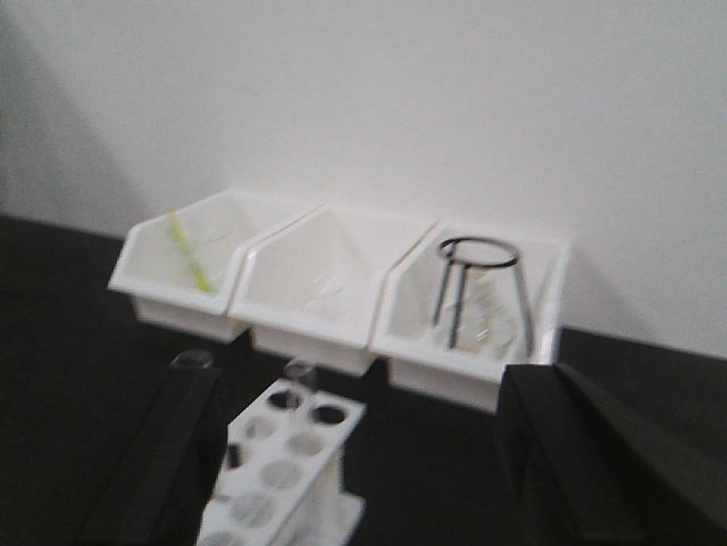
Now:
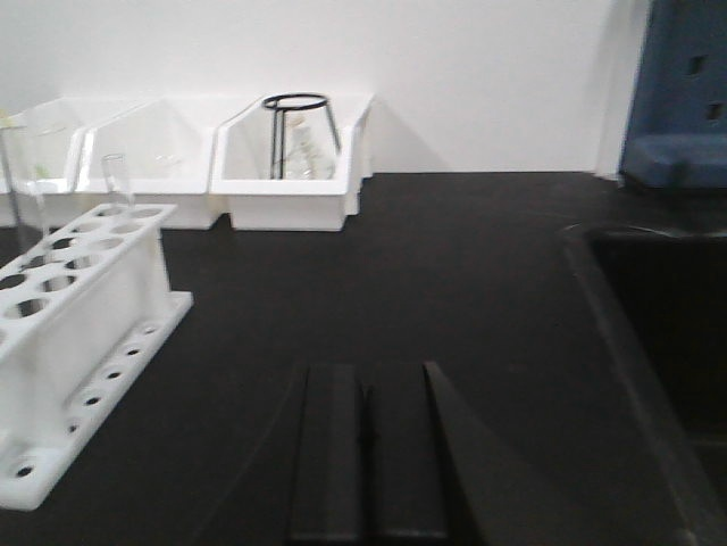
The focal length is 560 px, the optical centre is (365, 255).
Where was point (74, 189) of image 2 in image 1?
[227, 310]
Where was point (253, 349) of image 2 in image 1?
out of view
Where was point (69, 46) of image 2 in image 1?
[249, 141]
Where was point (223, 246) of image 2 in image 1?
[372, 415]
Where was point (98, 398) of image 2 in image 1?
out of view
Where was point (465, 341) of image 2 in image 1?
out of view
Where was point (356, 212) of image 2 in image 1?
hidden
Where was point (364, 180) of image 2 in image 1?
hidden
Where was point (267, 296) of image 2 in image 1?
[424, 528]
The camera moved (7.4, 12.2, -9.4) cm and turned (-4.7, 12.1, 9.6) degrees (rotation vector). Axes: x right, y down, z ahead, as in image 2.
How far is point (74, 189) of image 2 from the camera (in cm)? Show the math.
In image 1: (227, 310)
Lens distortion: small
Without the rotation = (227, 310) rotated by (4.7, -12.1, -9.6) degrees = (103, 301)
Disparity in y = 301 - 189 = 112 px
Pixels from centre = 301 - 255 = 46 px
Depth = (focal length * move down - pixels from centre * move ahead) / disparity = (560 * 12.2 - 46 * (-9.4)) / 112 = (6832 - (-432.4)) / 112 = 7264.4 / 112 = 64.9 cm
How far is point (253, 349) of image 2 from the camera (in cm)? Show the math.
In image 1: out of view, so can't triangulate
Estimated depth ≈ 44.4 cm
